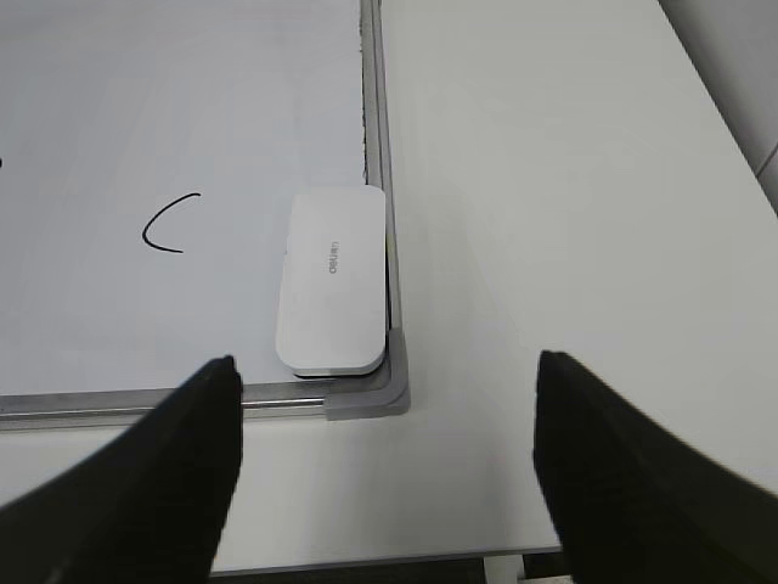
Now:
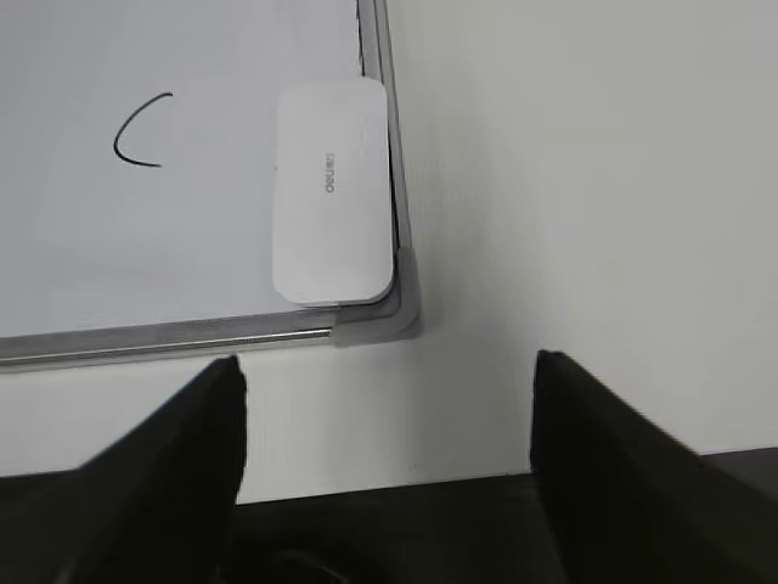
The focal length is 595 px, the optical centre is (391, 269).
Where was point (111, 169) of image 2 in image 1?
[137, 254]
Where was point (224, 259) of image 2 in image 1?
[228, 333]
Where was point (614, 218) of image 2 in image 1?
[589, 316]
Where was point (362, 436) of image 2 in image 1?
[346, 507]
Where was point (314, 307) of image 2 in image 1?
[309, 377]
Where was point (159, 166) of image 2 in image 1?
[181, 252]
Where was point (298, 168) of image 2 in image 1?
[305, 254]
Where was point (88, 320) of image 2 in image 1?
[92, 383]
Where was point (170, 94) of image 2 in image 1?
[198, 194]
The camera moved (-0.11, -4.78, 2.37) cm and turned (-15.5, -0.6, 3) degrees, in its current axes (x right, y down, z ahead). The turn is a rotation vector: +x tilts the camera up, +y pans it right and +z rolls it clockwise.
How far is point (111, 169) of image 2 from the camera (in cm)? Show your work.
Match in image 1: (137, 254)
Lens distortion: small
With the camera's turn undone = (137, 254) rotated by (15.5, 0.6, -3) degrees = (129, 102)
Disparity in y = 102 - 169 = -67 px
Pixels from centre = 102 - 269 = -167 px
Depth = (focal length * move down - pixels from centre * move ahead) / disparity = (595 * (-4.78) - (-167) * 2.37) / (-67) = (-2844.1 - (-395.79)) / (-67) = -2448.31 / (-67) = 36.5 cm
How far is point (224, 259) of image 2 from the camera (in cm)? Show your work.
Match in image 1: (228, 333)
Lens distortion: small
With the camera's turn undone = (228, 333) rotated by (15.5, 0.6, -3) degrees = (233, 179)
Disparity in y = 179 - 259 = -80 px
Pixels from centre = 179 - 269 = -90 px
Depth = (focal length * move down - pixels from centre * move ahead) / disparity = (595 * (-4.78) - (-90) * 2.37) / (-80) = (-2844.1 - (-213.3)) / (-80) = -2630.8 / (-80) = 32.9 cm
